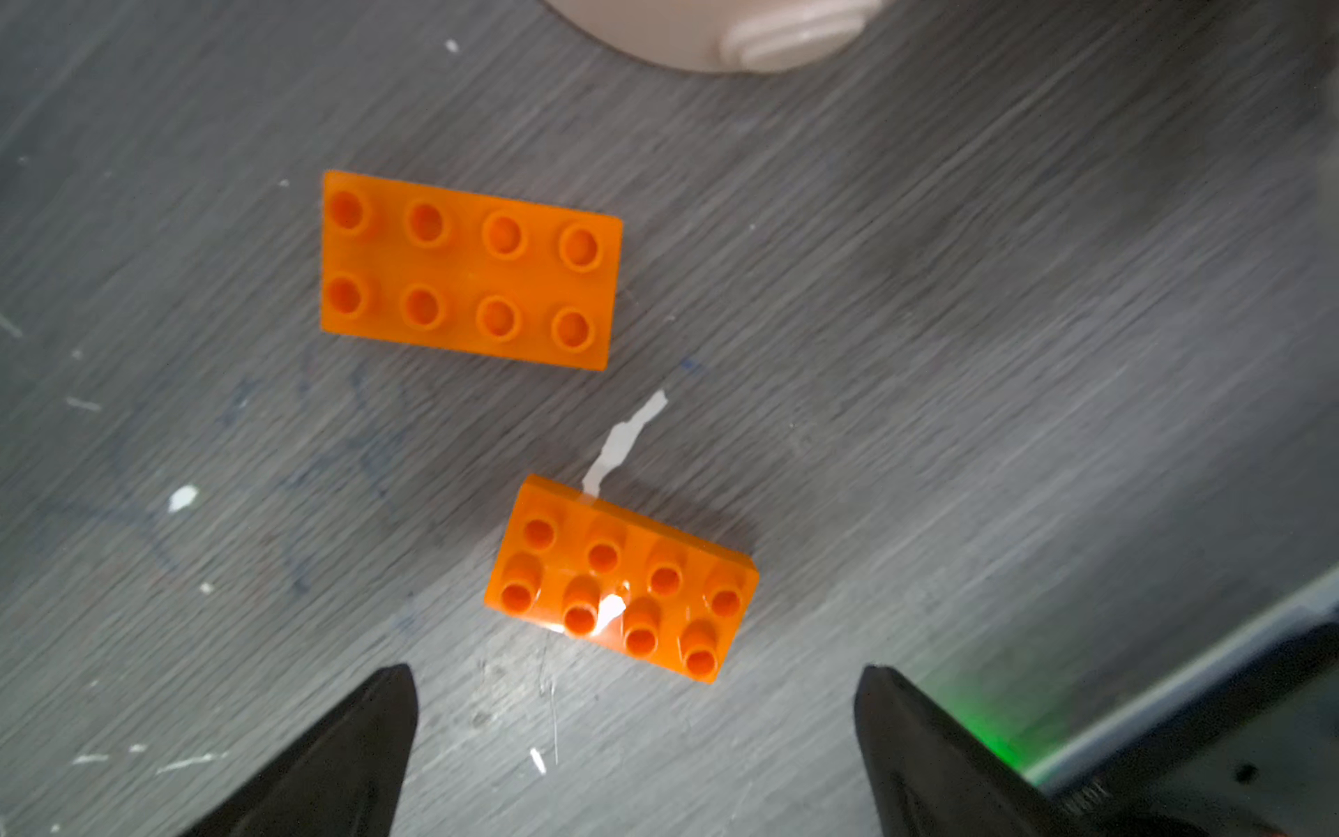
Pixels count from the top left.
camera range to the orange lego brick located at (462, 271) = 97mm
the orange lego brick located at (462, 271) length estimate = 61mm
